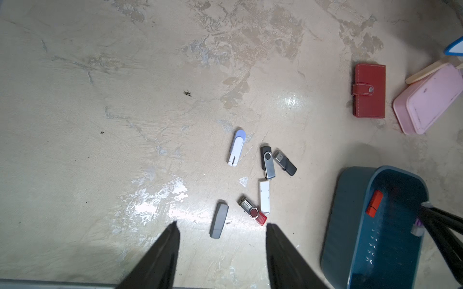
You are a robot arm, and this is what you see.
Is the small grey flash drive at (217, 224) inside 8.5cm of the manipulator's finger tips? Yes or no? No
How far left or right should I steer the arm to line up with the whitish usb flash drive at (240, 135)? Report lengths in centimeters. Right: 2.3cm
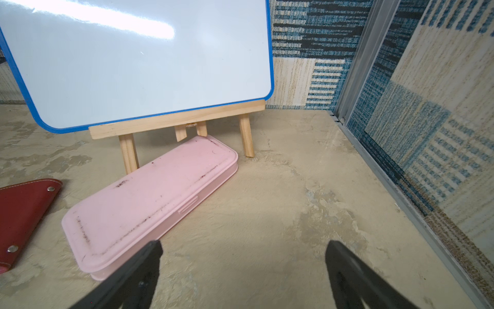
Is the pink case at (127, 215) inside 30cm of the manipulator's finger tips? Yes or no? Yes
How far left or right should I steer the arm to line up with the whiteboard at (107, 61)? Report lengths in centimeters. Left: 16.0cm
